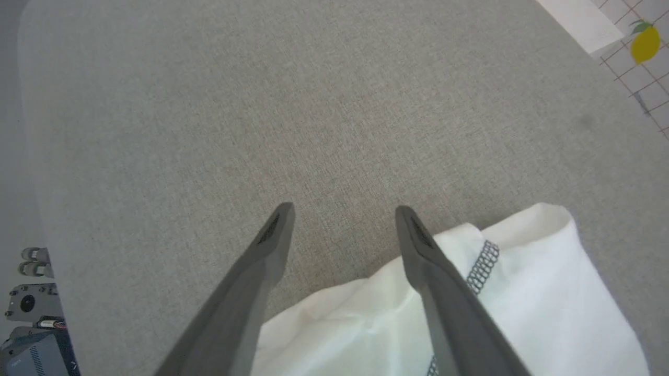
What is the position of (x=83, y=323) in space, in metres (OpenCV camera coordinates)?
(-0.155, 0.083, 0.149)

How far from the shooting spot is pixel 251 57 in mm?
197

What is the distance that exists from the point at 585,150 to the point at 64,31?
44.6cm

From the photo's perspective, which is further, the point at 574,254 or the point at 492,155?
the point at 492,155

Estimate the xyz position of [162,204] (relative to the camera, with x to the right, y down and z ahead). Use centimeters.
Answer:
(-11.3, 1.1, 16.6)

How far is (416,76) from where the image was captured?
193mm

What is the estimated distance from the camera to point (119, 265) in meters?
0.16

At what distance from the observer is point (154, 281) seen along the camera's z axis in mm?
154

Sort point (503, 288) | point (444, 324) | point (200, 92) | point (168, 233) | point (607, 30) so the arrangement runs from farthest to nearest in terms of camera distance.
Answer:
point (607, 30)
point (200, 92)
point (168, 233)
point (503, 288)
point (444, 324)

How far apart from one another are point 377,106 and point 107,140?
199 millimetres

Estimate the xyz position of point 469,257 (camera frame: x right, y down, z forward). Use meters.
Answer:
(0.068, 0.035, 0.129)

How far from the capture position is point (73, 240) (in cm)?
16.4

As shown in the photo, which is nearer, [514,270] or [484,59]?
[514,270]

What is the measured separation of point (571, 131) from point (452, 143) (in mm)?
94

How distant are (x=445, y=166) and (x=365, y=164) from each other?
5.4cm

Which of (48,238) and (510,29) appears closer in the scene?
(48,238)

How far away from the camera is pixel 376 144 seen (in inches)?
6.89

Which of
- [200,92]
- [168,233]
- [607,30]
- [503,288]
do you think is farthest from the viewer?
[607,30]

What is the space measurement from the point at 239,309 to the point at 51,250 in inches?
7.66

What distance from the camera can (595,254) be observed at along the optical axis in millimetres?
157

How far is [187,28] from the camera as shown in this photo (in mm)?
208

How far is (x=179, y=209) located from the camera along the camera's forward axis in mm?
164

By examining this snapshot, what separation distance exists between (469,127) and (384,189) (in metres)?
0.08
